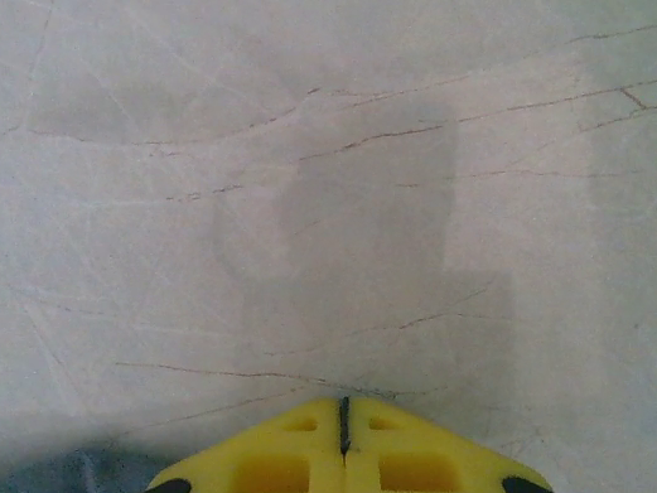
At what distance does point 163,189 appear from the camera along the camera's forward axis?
0.091 metres

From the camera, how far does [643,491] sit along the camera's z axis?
9.3cm

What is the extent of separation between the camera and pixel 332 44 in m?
0.085

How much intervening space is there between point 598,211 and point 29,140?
0.104 meters

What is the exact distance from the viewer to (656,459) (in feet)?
0.301

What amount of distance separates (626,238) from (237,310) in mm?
71

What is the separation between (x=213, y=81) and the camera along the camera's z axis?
0.287 ft

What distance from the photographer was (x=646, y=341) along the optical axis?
88 millimetres

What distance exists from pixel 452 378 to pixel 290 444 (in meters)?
0.035

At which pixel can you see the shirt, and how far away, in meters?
(27,489), 0.104 meters

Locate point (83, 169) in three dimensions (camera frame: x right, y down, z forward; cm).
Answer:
(-4.5, -1.4, 9.2)

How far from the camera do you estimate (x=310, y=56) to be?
8.5 centimetres

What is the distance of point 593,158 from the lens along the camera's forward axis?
84 millimetres

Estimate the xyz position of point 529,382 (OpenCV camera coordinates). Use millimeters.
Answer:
(37, 25, 92)
